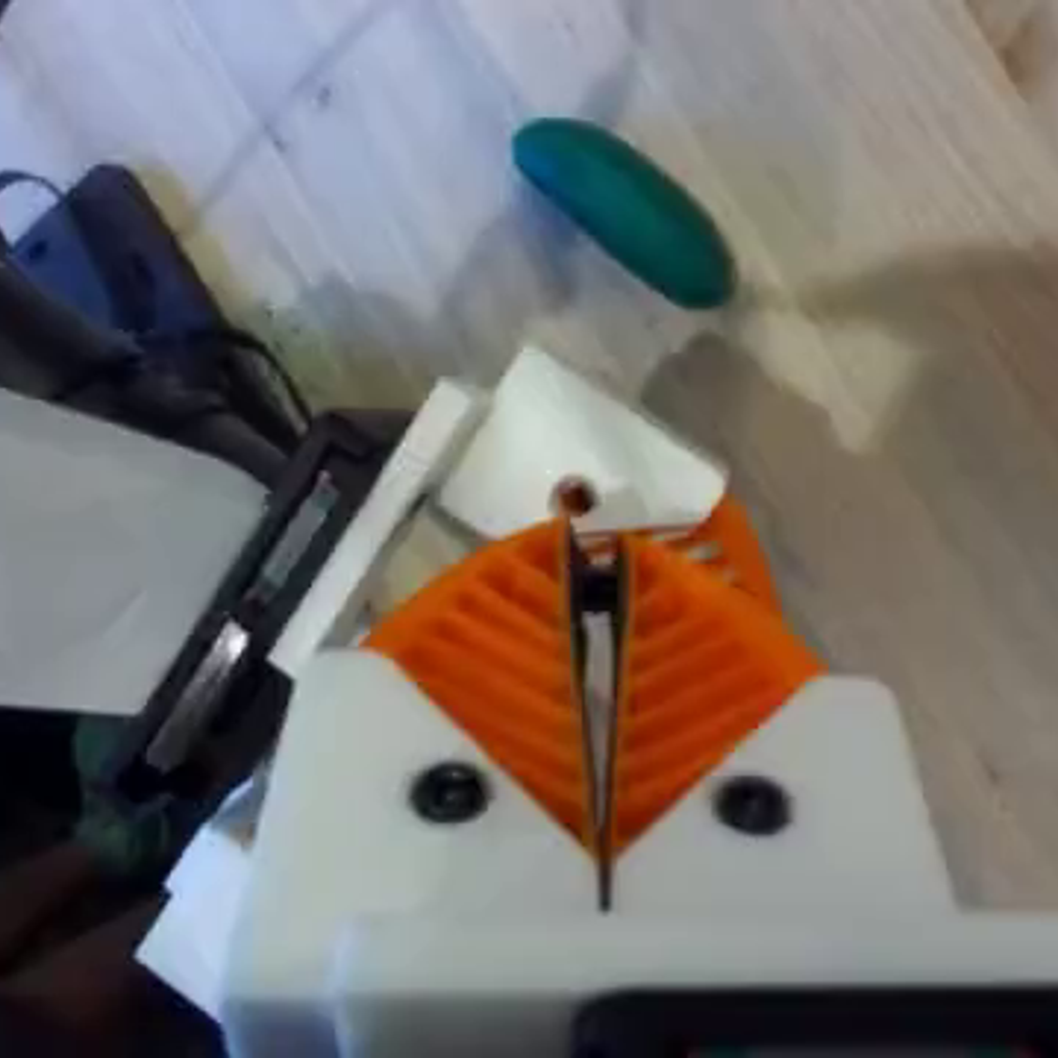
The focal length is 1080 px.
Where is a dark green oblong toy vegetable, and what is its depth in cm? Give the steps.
Position in the image: (624, 204)
Edge pixels: (531, 121), (730, 295)
Size in pixels = sqrt((730 - 531)^2 + (295 - 121)^2) = 264 px
Real size: about 9.1 cm
Distance from the camera = focal length * real size / size in pixels = 1080 * 9.1 / 264 = 37.2 cm
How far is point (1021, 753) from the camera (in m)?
0.381
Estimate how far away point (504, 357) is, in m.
0.410
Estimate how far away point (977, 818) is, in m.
0.390
